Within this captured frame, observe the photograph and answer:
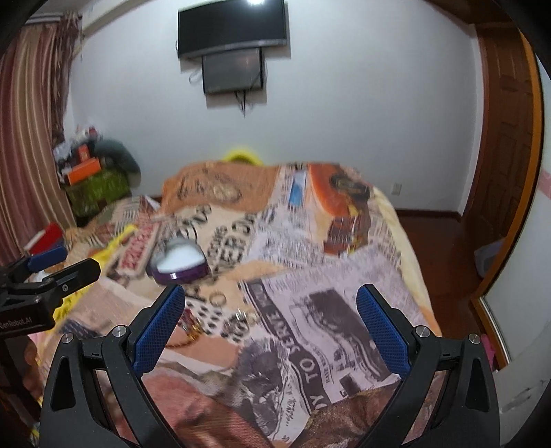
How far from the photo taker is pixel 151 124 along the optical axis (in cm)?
133.5

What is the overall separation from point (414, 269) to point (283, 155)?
1.214 m

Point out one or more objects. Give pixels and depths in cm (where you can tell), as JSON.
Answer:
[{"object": "bracelet", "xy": [187, 339]}, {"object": "wooden door", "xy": [506, 131]}, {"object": "TV", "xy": [232, 29]}, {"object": "cluttered green stand", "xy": [96, 186], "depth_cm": 118.8}, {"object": "ring", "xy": [217, 298]}]

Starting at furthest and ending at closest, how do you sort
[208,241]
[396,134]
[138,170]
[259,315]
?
[138,170] > [396,134] > [208,241] > [259,315]

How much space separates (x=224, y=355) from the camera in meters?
0.189

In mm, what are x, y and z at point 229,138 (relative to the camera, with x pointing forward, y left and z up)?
(1392, 273, 635)

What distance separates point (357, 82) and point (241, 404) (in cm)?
161.6

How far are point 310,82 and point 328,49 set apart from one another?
0.300 m

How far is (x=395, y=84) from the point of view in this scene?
1052 millimetres

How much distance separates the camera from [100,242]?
0.791 metres

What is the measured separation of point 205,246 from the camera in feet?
1.355

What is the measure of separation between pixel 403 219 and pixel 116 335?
6.560 ft

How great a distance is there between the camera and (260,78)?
109.4 centimetres

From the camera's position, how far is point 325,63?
41.69 inches

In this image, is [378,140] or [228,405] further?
[378,140]

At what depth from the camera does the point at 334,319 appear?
263 mm

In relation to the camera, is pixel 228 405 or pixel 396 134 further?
pixel 396 134

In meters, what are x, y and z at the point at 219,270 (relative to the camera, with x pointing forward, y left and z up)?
(0.368, 0.088, -0.076)
